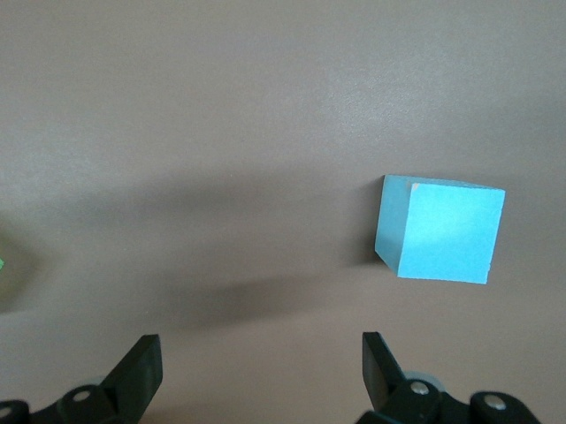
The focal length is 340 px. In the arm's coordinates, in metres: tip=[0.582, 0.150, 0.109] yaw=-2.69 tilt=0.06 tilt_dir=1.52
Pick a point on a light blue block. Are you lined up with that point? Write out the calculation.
Light blue block: at (442, 230)
Going straight down, the gripper lands at: (274, 263)
Gap right in the image ~ 0.107 m
Gap up in the image ~ 0.039 m
Image right, in the arm's axes = (cos(yaw), sin(yaw)) = (cos(-2.69), sin(-2.69)) = (-0.900, -0.436)
Image up, in the arm's axes = (-sin(yaw), cos(yaw)) = (0.436, -0.900)
Move = gap right * image right + gap up * image up = 0.107 * (-0.900, -0.436) + 0.039 * (0.436, -0.900) = (-0.079, -0.082) m
Goal = tip + move = (0.582, 0.150) + (-0.079, -0.082) = (0.503, 0.068) m
Length of the move = sqrt((-0.079)**2 + (-0.082)**2) = 0.114 m
Lined up (within 0.02 m)? 0.114 >= 0.02, so no
